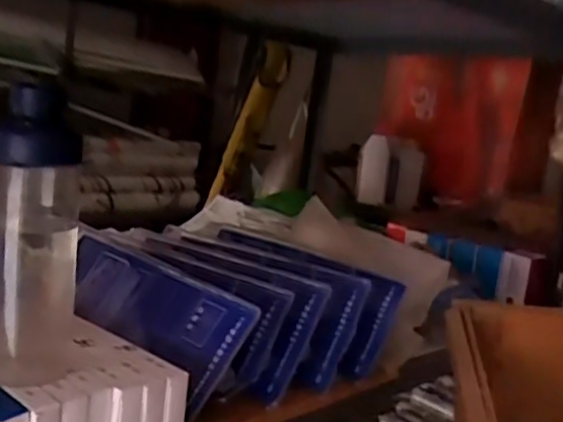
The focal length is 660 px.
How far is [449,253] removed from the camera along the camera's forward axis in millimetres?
1151

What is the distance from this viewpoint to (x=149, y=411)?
52.0 centimetres

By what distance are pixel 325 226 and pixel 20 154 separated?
0.572 metres

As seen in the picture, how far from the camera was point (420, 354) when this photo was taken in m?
0.859

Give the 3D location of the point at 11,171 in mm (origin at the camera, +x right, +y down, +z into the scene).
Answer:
(-188, -27, 455)

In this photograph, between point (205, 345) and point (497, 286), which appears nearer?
point (205, 345)

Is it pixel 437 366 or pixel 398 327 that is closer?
pixel 398 327

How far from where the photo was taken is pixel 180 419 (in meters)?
0.537

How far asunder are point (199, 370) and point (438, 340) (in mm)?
412

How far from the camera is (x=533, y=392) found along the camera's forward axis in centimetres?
63.7

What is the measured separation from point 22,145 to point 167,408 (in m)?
0.234

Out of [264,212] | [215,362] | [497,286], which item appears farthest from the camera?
[264,212]

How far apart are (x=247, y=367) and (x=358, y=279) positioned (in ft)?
0.581

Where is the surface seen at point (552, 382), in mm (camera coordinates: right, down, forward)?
(259, 164, 629)

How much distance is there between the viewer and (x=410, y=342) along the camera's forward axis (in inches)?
32.71

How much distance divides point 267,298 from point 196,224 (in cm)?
72.1

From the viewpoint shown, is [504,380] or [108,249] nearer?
[504,380]

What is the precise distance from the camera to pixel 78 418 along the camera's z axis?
480 millimetres

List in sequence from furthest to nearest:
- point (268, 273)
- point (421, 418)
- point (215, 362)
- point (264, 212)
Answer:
point (421, 418) > point (264, 212) > point (268, 273) > point (215, 362)

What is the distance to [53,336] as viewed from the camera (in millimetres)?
547

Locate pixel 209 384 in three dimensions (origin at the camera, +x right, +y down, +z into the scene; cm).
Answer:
(-6.5, 15.7, 59.0)

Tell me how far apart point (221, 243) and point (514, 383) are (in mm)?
399

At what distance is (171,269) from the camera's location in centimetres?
70.7
